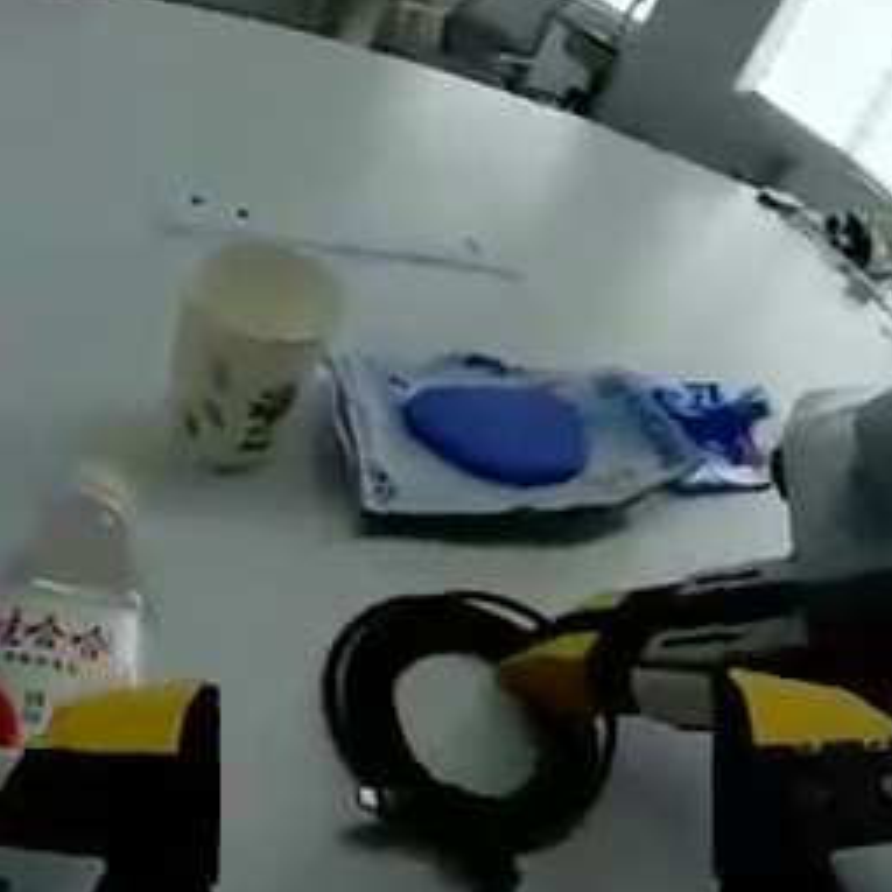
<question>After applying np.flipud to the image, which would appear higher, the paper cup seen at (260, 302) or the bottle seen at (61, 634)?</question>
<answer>the bottle</answer>
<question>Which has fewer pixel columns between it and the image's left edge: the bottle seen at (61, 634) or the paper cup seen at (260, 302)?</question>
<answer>the bottle</answer>
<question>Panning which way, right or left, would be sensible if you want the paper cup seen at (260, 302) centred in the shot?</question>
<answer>left</answer>
